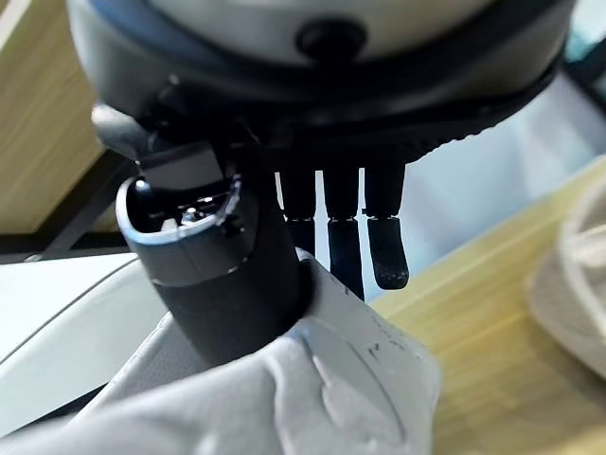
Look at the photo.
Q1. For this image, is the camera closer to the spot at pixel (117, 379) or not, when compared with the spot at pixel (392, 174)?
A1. yes

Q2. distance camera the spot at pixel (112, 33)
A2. The range from the camera to the spot at pixel (112, 33) is 0.041 m.

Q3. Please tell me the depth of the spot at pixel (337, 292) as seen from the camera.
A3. Looking through the camera, the spot at pixel (337, 292) is about 0.072 m away.

